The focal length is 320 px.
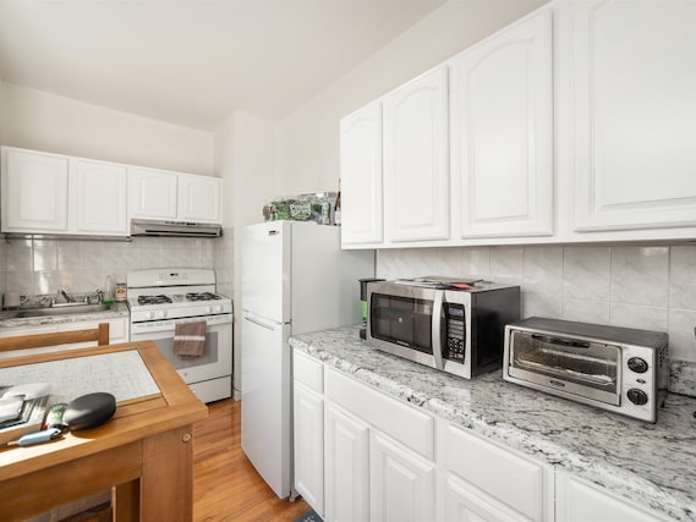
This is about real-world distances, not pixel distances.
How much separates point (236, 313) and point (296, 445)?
1650 mm

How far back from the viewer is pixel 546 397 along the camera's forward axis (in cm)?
103

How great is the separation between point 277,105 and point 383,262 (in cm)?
191

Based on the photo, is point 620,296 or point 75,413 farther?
point 620,296

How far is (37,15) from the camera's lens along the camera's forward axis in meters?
1.89

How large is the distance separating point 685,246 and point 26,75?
4.16 metres

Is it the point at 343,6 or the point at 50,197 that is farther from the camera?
the point at 50,197

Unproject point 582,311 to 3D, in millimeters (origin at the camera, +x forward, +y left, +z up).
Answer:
(1264, -932, -199)

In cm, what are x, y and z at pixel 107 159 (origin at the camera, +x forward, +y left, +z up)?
(310, 229, 97)

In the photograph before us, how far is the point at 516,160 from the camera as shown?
3.78ft

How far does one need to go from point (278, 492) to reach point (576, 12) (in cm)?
245

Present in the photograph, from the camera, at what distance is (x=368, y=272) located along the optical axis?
213 centimetres

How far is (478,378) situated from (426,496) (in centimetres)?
43

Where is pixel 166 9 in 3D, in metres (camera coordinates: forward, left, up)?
(1.83, 1.02, 1.42)

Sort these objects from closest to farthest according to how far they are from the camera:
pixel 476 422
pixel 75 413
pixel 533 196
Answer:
pixel 75 413 → pixel 476 422 → pixel 533 196

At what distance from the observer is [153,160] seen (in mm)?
3328

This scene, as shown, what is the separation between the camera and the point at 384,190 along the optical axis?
1.66 m

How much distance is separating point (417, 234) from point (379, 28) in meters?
1.41

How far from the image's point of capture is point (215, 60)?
2.30m

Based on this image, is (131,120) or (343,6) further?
(131,120)

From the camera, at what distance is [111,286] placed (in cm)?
310

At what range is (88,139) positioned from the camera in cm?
300

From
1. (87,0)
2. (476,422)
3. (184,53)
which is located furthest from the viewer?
(184,53)
